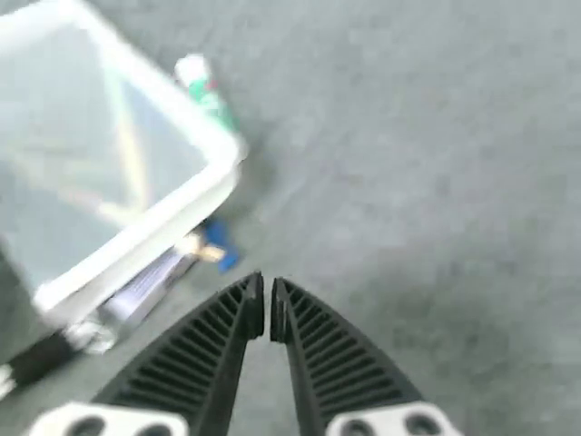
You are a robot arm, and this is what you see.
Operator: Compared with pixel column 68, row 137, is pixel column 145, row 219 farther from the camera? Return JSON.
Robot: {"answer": false}
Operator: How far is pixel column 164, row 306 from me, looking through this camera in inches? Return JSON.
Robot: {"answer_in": 9.2}
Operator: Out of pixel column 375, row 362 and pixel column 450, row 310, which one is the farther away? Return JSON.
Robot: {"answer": "pixel column 450, row 310"}
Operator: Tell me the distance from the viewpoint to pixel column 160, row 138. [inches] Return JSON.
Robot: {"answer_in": 10.6}
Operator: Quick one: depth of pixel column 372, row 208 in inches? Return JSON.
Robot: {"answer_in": 10.1}
